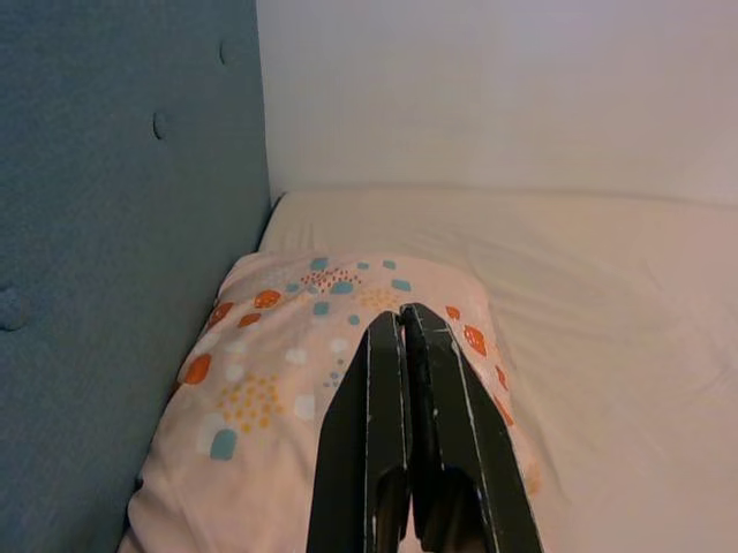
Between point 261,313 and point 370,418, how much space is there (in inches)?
16.99

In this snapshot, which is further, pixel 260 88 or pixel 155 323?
pixel 260 88

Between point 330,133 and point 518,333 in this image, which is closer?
point 518,333

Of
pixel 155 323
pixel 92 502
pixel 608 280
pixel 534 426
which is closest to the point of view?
pixel 92 502

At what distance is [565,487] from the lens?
49.8 cm

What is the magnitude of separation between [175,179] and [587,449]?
0.518m

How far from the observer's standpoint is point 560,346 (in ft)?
2.146

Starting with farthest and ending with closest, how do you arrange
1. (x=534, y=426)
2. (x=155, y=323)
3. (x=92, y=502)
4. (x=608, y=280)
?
1. (x=608, y=280)
2. (x=534, y=426)
3. (x=155, y=323)
4. (x=92, y=502)

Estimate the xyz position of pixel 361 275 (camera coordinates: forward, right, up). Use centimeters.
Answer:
(55.8, -1.2, 0.0)

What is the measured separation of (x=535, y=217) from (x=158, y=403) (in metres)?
0.740

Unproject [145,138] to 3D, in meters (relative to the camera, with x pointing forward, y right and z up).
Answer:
(0.364, -0.174, 0.106)

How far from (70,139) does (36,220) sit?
0.181 ft

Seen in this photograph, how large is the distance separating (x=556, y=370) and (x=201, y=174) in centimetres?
49.7

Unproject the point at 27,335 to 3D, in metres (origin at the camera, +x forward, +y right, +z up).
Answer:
(0.242, -0.177, -0.031)

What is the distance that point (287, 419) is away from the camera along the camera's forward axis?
14.91 inches

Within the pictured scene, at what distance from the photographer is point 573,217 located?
913 millimetres

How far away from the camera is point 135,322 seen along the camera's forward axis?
0.360 meters

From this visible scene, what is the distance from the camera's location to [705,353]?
2.150 ft

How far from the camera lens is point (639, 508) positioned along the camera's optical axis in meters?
0.480

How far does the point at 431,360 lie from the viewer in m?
0.081

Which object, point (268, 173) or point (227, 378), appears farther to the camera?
point (268, 173)

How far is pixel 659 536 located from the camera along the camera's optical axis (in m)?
0.460

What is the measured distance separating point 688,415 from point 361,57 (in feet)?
2.342
